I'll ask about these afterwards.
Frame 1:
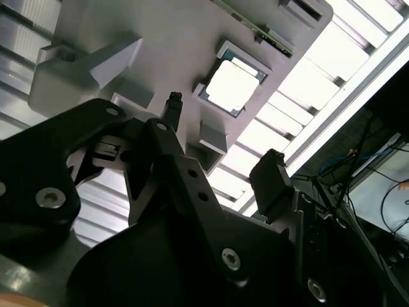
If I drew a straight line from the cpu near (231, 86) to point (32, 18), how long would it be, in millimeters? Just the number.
205
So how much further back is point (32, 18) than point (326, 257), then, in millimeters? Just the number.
162
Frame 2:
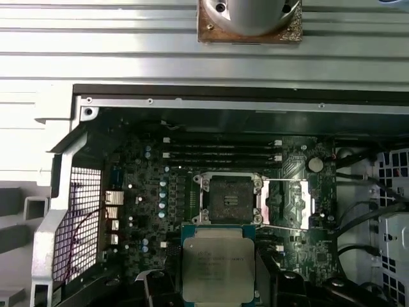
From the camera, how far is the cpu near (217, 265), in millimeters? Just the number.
150
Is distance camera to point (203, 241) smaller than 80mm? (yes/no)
No
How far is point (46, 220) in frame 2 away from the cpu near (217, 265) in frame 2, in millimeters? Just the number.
144
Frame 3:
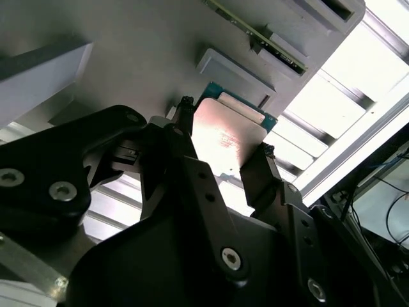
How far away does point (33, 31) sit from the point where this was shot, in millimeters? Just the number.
169
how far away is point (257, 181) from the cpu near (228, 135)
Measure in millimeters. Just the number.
29
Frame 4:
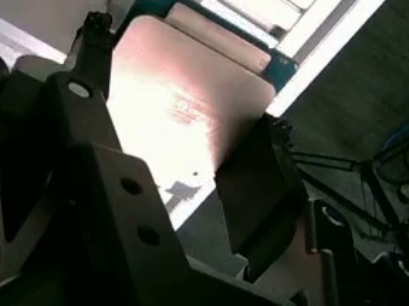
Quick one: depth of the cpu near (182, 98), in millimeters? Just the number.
143
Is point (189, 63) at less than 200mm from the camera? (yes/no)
Yes
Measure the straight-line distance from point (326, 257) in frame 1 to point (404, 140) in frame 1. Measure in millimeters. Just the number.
1144
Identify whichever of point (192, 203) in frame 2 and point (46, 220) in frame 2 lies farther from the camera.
point (192, 203) in frame 2
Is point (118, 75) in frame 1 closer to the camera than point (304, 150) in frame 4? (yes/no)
Yes
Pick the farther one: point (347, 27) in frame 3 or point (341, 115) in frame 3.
point (341, 115) in frame 3
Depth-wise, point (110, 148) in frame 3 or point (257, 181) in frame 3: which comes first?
point (110, 148) in frame 3
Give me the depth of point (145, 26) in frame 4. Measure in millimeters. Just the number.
131
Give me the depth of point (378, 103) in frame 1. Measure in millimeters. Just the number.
1111
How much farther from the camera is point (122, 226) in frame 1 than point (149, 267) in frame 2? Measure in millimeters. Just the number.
62
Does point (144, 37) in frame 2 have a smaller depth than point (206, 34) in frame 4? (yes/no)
No
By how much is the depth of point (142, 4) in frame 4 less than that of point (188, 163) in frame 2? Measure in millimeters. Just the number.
215
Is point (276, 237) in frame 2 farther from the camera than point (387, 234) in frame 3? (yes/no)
No
